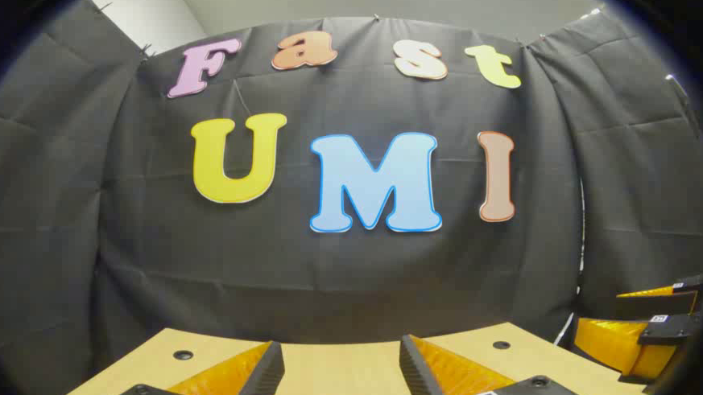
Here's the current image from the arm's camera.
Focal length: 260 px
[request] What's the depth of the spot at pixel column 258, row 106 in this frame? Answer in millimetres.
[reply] 636 mm.
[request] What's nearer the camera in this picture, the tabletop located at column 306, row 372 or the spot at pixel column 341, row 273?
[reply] Closer: the tabletop located at column 306, row 372
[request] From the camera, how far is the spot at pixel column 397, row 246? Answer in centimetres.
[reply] The depth is 62.1 cm.
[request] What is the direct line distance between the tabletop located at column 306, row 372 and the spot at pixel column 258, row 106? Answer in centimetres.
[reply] 75.4 cm or so.
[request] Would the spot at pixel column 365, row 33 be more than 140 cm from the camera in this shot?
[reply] No.
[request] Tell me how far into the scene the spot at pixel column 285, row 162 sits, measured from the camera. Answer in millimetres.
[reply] About 636 mm from the camera.
